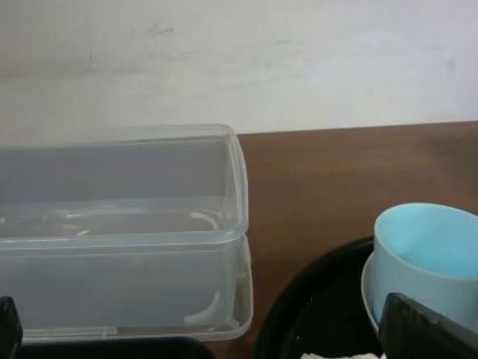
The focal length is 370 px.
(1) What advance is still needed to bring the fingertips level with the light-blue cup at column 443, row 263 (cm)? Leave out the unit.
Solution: 14.6
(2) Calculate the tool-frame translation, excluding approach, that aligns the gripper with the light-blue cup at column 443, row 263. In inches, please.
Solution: right 6.9 / down 3.9
